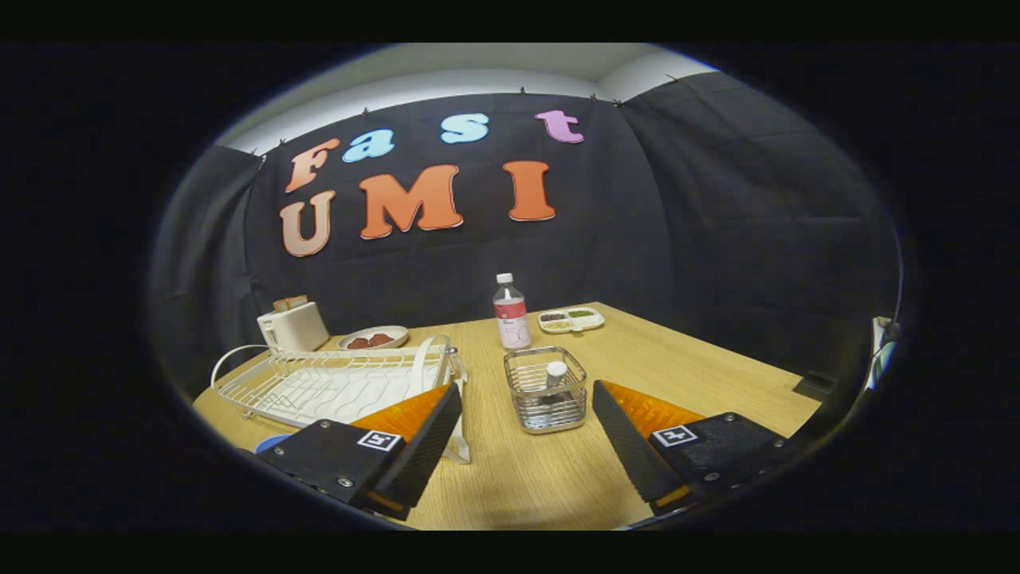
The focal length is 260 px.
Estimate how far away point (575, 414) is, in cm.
24.2
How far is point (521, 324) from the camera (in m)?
0.50
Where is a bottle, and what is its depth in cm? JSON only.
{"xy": [511, 312], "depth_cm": 48.6}
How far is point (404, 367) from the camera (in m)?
0.43
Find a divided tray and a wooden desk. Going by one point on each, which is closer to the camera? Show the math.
Divided tray: pixel (571, 320), depth ~ 59.9 cm
Wooden desk: pixel (686, 375), depth ~ 29.7 cm
Comparison: 29.7 < 59.9
Answer: wooden desk
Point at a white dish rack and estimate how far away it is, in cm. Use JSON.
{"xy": [327, 383], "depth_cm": 36.4}
